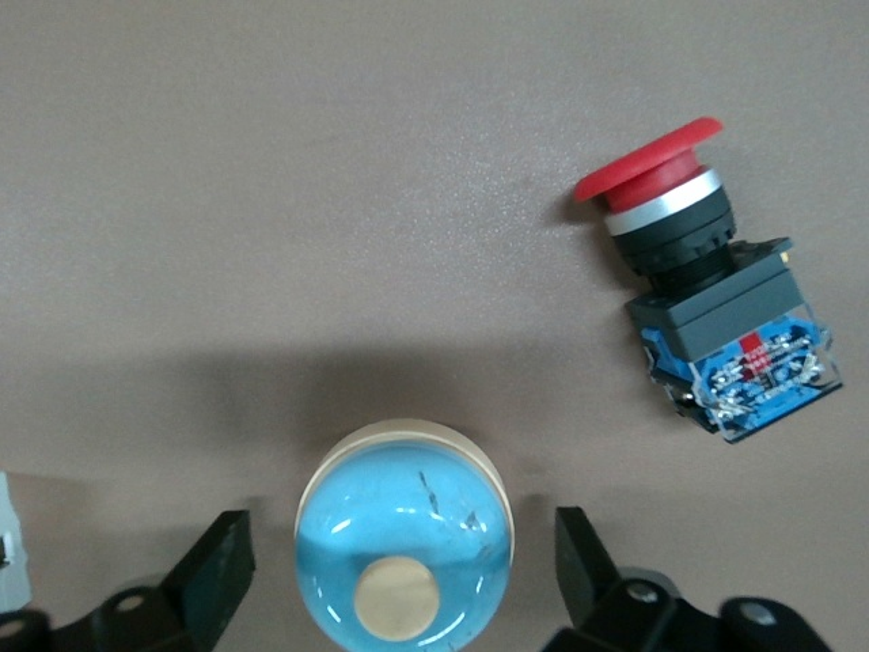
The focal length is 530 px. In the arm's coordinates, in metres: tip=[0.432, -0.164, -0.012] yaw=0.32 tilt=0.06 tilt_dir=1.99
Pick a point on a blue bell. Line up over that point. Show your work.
Blue bell: at (406, 534)
Spot straight below the gripper: (402, 519)
Error right in the picture ≈ 0.003 m
Error up in the picture ≈ 0.013 m (as if seen from straight overhead; perspective puts the point's pixel below the landing spot)
Picture right, in the arm's axes = (cos(yaw), sin(yaw)) = (cos(0.32), sin(0.32)) = (0.949, 0.315)
Picture up, in the arm's axes = (-sin(yaw), cos(yaw)) = (-0.315, 0.949)
Move = error right × picture right + error up × picture up = 0.003 × (0.949, 0.315) + 0.013 × (-0.315, 0.949) = (-0.001, 0.013) m
Target = tip + move = (0.432, -0.164) + (-0.001, 0.013) = (0.431, -0.151) m
Length of the move = √((-0.001)² + 0.013²) = 0.013 m
Lined up before moving (within 0.02 m)? 0.013 < 0.02, so yes
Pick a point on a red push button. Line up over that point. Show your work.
Red push button: at (706, 318)
Spot straight below the gripper: (402, 519)
Error right in the picture ≈ 0.078 m
Error up in the picture ≈ 0.063 m
Picture right, in the arm's axes = (cos(yaw), sin(yaw)) = (cos(0.32), sin(0.32)) = (0.949, 0.315)
Picture up, in the arm's axes = (-sin(yaw), cos(yaw)) = (-0.315, 0.949)
Move = error right × picture right + error up × picture up = 0.078 × (0.949, 0.315) + 0.063 × (-0.315, 0.949) = (0.054, 0.084) m
Target = tip + move = (0.432, -0.164) + (0.054, 0.084) = (0.486, -0.080) m
Length of the move = √(0.054² + 0.084²) = 0.100 m
Lined up before moving (within 0.02 m)? 0.100 ≥ 0.02, so no
